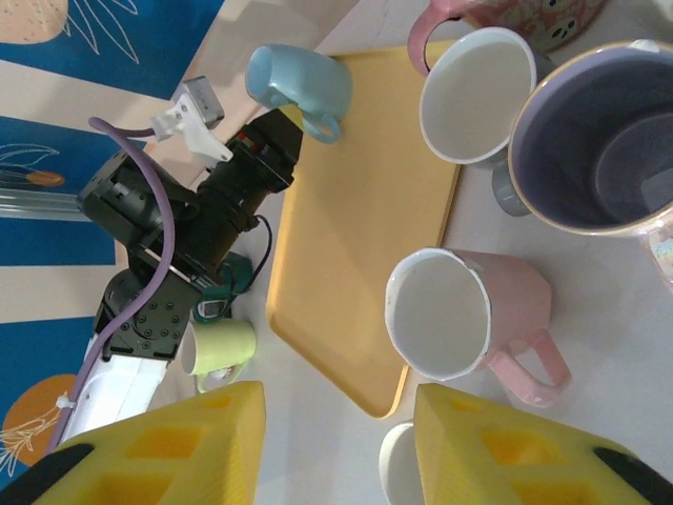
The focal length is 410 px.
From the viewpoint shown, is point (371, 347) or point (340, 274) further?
point (340, 274)

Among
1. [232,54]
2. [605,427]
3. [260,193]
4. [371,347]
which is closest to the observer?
[605,427]

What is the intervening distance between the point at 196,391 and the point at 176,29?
2.344 feet

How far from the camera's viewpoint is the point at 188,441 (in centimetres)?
7.2

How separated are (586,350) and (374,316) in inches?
8.31

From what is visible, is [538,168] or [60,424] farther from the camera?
[60,424]

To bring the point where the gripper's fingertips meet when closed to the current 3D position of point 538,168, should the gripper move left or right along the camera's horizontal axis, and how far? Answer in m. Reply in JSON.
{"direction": "right", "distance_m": 0.114}

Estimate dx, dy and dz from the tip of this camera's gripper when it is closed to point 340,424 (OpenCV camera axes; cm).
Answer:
(0.6, 17.6, 40.7)

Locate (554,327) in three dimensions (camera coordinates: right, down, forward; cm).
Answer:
(16.6, 5.7, 31.0)

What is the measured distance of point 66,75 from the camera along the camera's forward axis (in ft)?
1.79

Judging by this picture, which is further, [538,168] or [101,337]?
[101,337]

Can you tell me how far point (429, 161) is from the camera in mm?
399

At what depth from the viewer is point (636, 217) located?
0.27 meters

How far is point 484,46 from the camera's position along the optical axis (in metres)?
0.25

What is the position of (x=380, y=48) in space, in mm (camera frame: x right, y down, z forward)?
(49, -218, 440)

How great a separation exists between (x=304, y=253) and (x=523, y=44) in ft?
1.25

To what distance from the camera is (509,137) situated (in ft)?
0.72

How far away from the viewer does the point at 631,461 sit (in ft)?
0.20

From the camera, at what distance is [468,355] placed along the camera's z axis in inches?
10.59

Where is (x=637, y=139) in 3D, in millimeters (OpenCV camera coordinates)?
(196, -73, 264)

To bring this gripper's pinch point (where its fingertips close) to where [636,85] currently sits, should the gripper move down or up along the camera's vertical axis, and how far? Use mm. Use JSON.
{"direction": "up", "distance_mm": 121}

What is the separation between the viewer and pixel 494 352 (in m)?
0.24

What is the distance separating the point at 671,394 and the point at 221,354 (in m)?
0.53

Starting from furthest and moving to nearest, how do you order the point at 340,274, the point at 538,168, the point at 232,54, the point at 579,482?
the point at 232,54 > the point at 340,274 > the point at 538,168 > the point at 579,482

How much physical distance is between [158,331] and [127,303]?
35mm

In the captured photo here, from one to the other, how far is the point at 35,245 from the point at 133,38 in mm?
523

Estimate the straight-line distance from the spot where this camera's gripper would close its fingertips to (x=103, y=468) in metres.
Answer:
0.05
